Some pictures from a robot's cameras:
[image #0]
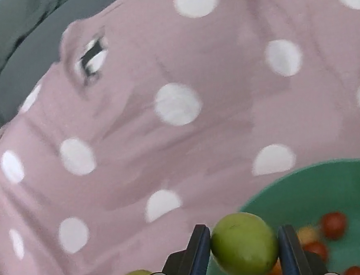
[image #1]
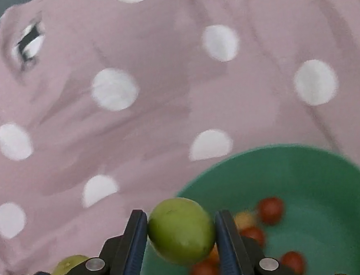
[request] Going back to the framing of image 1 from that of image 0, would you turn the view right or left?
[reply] Right.
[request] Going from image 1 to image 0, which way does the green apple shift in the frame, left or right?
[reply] Right.
